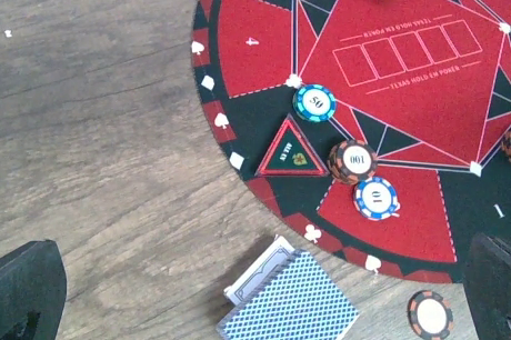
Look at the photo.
Is the blue-backed card deck at column 296, row 318 inside 19 cm of the manipulator's finger tips? (Y/N)
N

Let me know the depth of the triangular marker at column 291, row 157. In cm, please. A rough figure will do.
About 41 cm.

Sideways adjustment for the triangular marker at column 291, row 157? In cm, please. A rough figure will do.
3 cm to the right, roughly.

